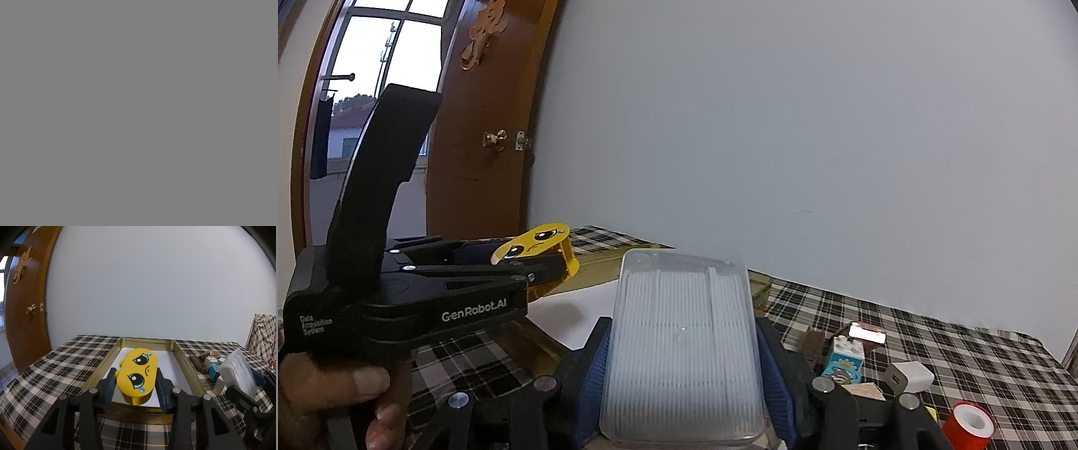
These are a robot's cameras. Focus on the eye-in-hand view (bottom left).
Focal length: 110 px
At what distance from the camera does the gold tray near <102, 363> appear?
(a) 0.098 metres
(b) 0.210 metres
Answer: (b)
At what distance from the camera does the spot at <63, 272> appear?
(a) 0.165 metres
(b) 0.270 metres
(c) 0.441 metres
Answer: (c)
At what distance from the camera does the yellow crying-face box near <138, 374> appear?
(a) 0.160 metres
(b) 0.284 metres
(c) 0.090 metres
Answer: (c)
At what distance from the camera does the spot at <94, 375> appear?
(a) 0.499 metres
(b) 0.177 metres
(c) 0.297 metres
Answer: (b)
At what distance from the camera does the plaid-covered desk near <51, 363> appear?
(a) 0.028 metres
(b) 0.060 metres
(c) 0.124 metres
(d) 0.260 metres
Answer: (d)
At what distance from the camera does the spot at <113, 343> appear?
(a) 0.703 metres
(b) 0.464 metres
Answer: (b)
